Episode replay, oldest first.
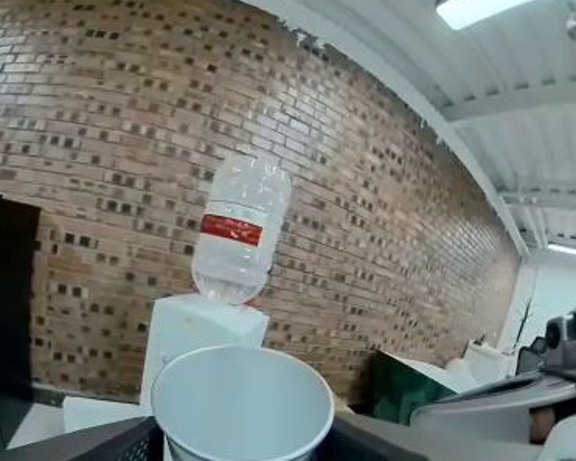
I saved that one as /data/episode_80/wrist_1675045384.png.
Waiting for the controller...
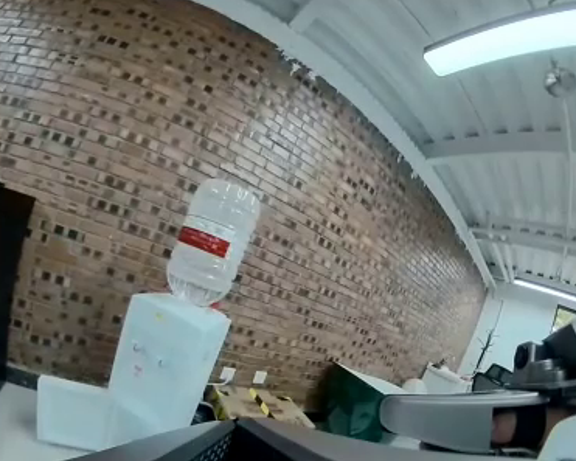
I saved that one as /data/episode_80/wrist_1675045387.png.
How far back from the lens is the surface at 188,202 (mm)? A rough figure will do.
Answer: 1097 millimetres
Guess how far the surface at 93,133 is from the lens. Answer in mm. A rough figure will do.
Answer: 852 millimetres
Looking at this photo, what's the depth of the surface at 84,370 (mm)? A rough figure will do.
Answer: 755 millimetres
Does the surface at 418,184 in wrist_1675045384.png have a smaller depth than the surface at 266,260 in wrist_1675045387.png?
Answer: no
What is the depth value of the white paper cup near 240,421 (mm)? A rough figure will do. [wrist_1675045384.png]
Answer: 77 millimetres
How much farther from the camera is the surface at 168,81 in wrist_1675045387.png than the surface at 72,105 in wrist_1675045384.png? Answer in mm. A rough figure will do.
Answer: 301 millimetres
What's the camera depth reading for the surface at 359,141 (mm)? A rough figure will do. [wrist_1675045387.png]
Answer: 1716 millimetres
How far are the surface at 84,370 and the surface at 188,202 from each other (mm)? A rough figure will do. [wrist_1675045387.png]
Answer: 1060 millimetres
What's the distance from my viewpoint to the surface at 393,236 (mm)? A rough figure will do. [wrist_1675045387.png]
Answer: 1972 millimetres
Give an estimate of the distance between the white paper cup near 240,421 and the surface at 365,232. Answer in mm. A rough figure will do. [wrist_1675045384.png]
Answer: 1490 millimetres
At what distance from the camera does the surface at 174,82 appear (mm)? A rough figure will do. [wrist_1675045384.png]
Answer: 956 millimetres
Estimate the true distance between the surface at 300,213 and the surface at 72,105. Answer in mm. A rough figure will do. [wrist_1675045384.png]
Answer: 1196 millimetres
